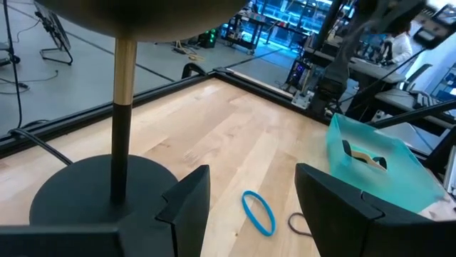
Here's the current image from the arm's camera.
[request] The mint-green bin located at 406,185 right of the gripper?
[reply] Yes.
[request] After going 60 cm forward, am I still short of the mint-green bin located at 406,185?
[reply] No.
